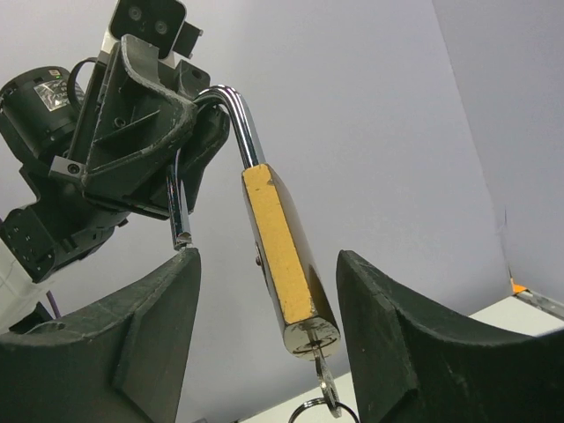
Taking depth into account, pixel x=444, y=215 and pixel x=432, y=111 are 22.1cm apart.
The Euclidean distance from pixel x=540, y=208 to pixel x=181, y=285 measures 79.1cm.
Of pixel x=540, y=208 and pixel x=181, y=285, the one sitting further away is pixel x=540, y=208.
